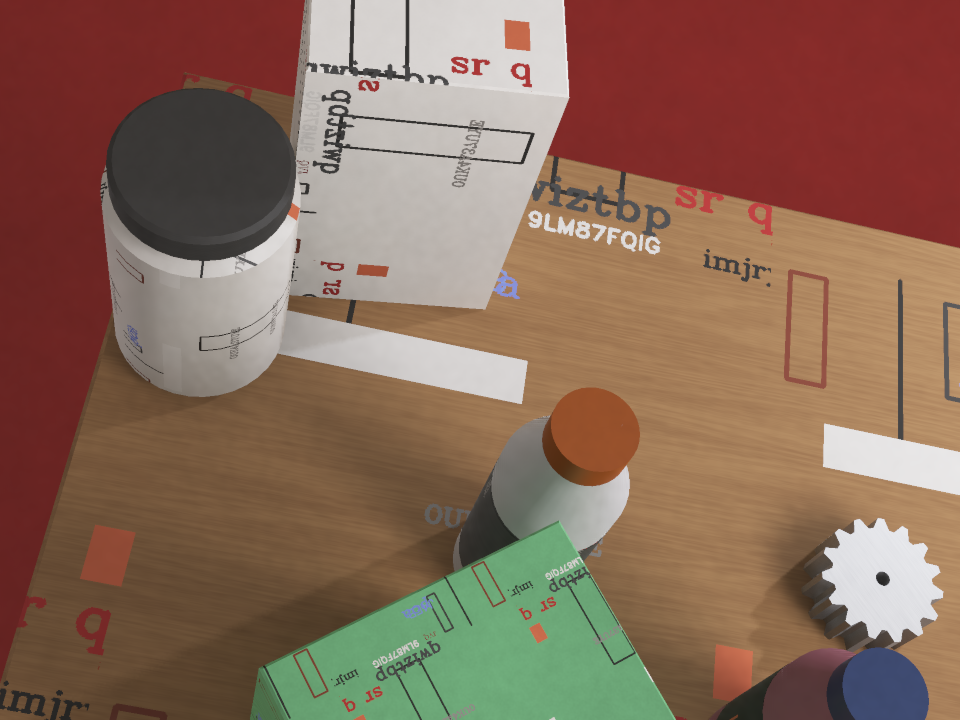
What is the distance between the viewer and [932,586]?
584 mm

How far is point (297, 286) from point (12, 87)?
952mm

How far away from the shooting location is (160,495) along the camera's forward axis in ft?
1.85

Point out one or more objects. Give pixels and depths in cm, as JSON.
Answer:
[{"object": "jar", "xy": [200, 239], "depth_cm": 47.4}, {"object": "gear", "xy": [872, 586], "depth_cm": 57.9}]

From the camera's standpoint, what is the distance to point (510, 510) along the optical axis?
0.48 meters

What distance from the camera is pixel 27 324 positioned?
4.335ft

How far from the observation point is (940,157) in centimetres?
162.1

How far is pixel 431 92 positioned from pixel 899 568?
0.928 ft

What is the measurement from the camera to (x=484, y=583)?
40.2 cm

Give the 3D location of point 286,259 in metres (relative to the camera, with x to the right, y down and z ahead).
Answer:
(-0.072, -0.037, 0.519)

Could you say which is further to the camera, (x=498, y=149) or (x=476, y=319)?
(x=476, y=319)

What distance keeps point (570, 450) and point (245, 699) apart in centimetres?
17.8

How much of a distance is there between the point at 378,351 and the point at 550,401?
3.11 inches

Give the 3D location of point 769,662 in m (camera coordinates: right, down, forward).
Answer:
(0.121, 0.126, 0.580)

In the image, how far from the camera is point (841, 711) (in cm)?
45.6

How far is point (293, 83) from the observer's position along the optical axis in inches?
59.03

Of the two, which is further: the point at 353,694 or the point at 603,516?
the point at 603,516

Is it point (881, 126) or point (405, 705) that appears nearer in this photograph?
point (405, 705)
